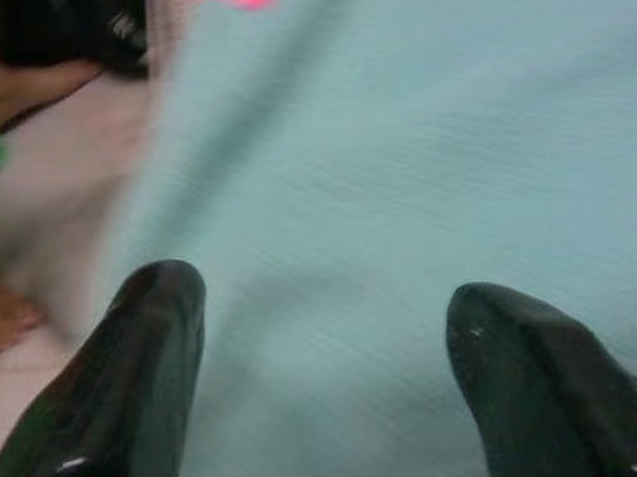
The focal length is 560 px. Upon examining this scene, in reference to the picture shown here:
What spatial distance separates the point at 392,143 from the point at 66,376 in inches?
4.86

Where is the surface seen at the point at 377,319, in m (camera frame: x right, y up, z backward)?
(0.015, -0.021, -0.139)

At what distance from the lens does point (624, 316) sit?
134mm

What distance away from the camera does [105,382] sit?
6.3 cm

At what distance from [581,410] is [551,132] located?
0.363 feet

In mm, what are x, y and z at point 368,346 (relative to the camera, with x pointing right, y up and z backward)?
(12, -27, -137)

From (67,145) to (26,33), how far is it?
0.700 ft

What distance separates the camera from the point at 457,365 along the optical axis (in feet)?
0.325

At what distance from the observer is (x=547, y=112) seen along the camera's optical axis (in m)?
0.162

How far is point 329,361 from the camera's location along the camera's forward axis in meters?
0.138

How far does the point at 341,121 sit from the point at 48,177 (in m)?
0.799

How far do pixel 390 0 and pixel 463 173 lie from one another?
93 mm

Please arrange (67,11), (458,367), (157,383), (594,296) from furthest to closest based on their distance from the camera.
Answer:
(67,11), (594,296), (458,367), (157,383)

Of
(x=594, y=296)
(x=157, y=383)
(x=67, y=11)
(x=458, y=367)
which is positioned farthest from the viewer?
(x=67, y=11)

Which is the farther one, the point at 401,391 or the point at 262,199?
the point at 262,199

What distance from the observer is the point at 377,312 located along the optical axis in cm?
13.9

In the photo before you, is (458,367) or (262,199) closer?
(458,367)

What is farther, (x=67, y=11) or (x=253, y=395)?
(x=67, y=11)

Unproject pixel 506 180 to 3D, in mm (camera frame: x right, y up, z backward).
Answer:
(50, 15, -151)

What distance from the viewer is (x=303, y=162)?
168 millimetres

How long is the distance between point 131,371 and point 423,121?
12.8cm

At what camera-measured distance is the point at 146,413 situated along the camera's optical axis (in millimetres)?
63

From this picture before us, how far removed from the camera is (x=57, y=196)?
83.0cm
